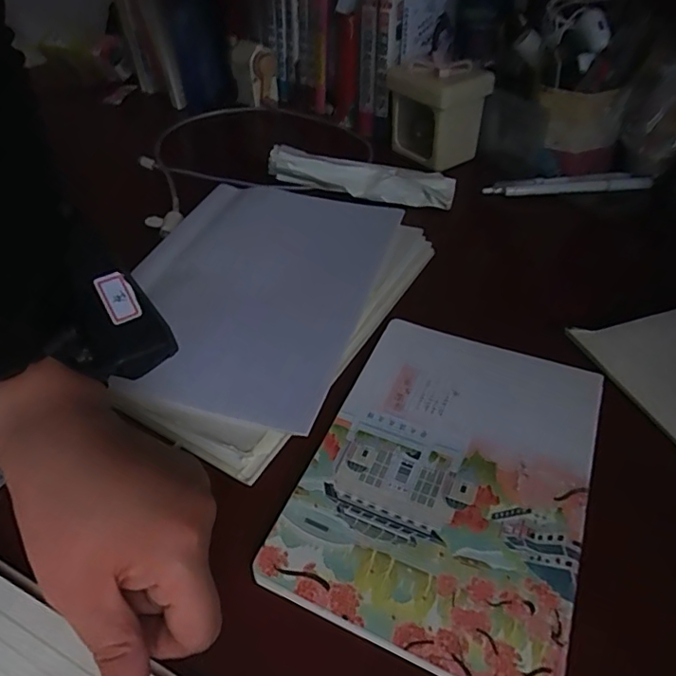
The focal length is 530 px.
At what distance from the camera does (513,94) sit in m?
0.526

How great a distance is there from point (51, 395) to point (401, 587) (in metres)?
0.182

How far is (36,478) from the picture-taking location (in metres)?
0.214

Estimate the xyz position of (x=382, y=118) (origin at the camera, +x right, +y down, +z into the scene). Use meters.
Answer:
(0.051, -0.254, 0.611)

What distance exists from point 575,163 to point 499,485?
377mm

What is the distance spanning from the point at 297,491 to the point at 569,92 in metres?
0.438

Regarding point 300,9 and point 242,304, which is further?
point 300,9

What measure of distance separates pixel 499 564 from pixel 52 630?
20.8 cm

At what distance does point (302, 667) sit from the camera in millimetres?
234

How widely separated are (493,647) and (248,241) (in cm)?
34.4

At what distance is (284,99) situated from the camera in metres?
0.735

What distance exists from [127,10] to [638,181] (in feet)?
2.260

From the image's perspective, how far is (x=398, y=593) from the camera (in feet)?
0.831

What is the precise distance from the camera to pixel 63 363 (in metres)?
0.237

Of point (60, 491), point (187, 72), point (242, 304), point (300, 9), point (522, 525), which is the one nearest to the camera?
point (60, 491)

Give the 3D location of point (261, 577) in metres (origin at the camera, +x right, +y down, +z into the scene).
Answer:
(-0.038, 0.117, 0.261)

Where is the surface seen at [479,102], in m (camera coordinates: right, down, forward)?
(0.142, -0.237, 0.538)

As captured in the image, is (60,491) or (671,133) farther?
(671,133)

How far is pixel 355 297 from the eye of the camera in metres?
0.414

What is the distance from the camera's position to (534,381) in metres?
0.350

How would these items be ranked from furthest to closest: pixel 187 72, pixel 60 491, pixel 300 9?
pixel 187 72
pixel 300 9
pixel 60 491

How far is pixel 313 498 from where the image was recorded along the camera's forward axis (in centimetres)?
29.0

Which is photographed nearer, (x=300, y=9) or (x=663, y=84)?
(x=663, y=84)
